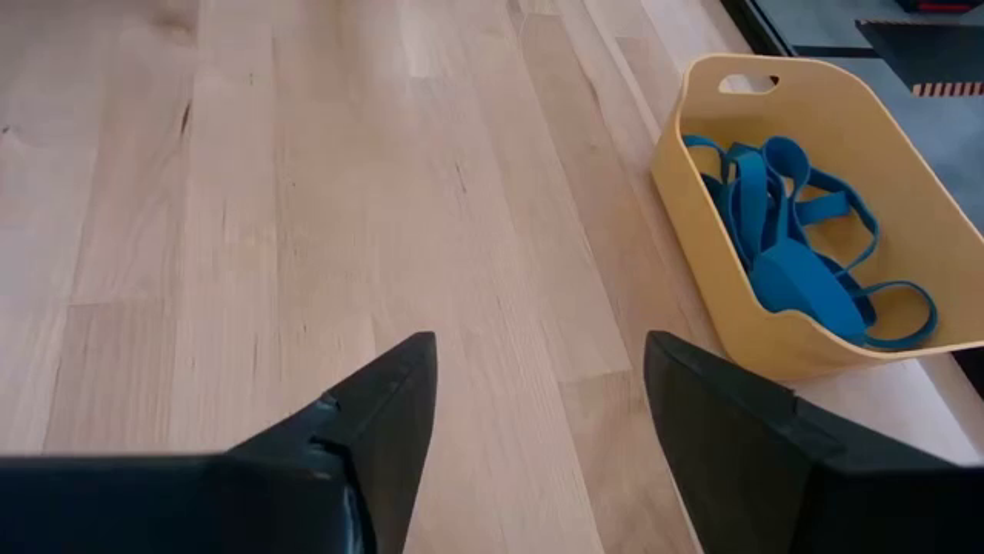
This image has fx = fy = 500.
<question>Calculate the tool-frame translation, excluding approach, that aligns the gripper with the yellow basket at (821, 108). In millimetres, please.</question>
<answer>221 mm right / 42 mm up.</answer>
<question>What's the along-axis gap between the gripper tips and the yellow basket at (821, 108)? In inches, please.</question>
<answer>10.6 in.</answer>
